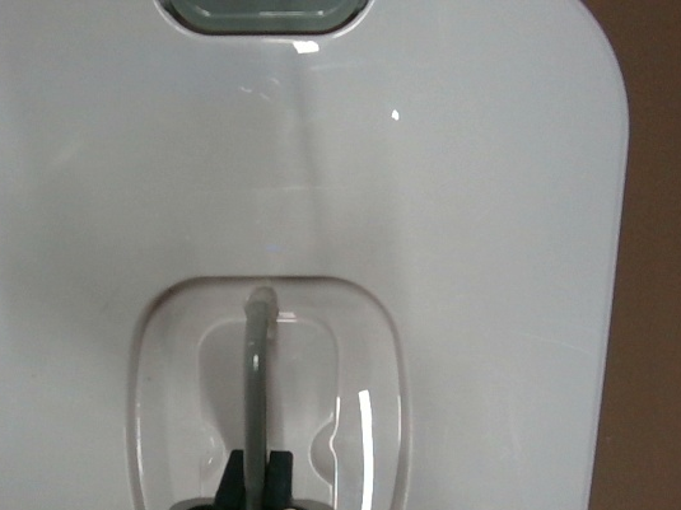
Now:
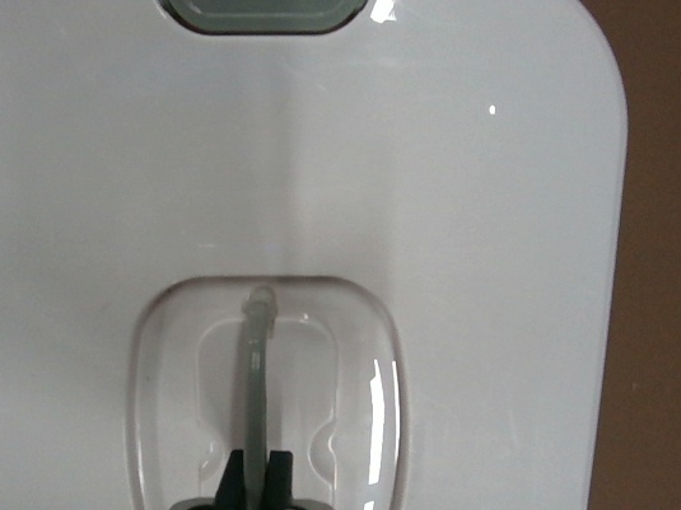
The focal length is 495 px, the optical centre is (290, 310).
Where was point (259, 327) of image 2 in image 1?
moved
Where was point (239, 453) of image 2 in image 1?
on the gripper
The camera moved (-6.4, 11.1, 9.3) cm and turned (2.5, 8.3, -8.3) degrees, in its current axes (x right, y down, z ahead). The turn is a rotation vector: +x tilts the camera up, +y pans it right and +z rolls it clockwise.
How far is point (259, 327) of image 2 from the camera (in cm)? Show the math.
Match in image 1: it moved, so can't triangulate
Estimated depth ≈ 18.7 cm
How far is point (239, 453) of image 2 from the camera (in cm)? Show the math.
Match in image 1: it moves with the camera, so can't triangulate
Estimated depth ≈ 16.0 cm
